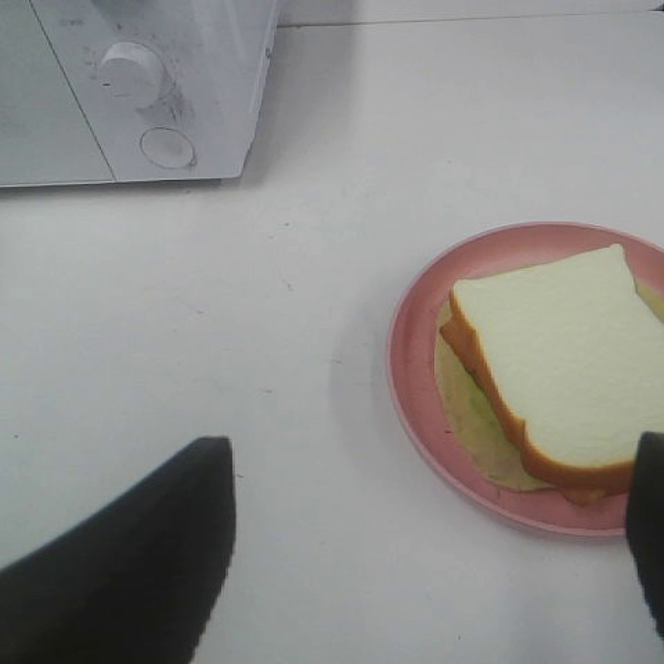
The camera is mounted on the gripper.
The approach-axis offset between the TCP and the round pink plate at (419, 394) is 10.1 inches.
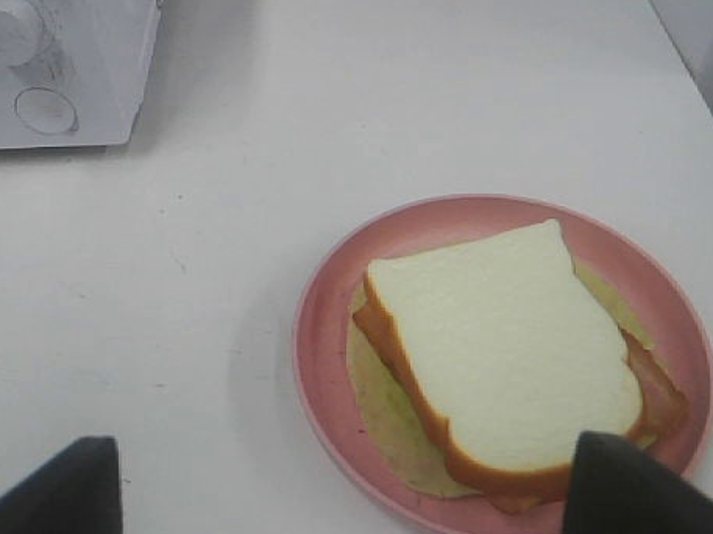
The approach-axis offset between the TCP and the sandwich at (500, 350) is 9.0 inches.
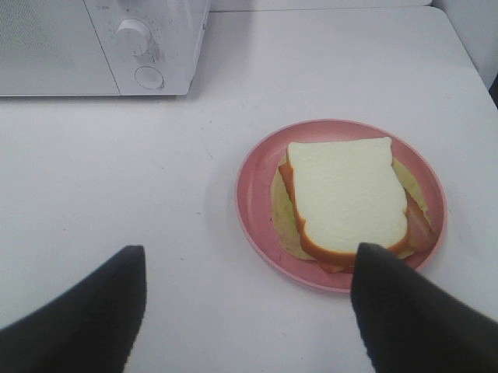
The approach-axis offset between the TCP and the round pink plate at (253, 195) is 11.1 inches.
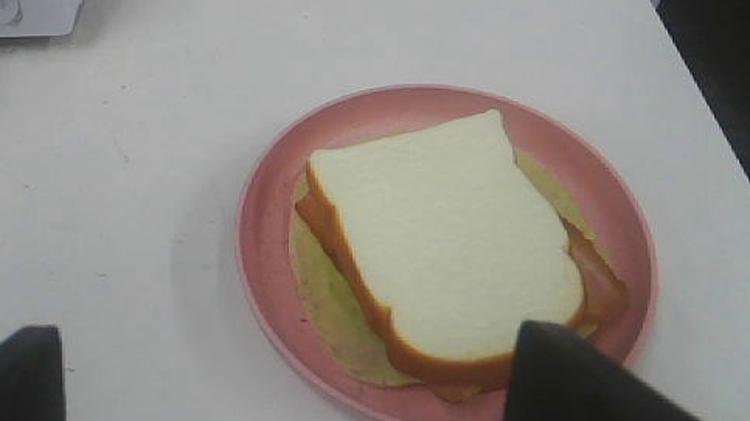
The approach-axis offset between the TCP and the pink plate at (272, 257) is 10.4 inches.
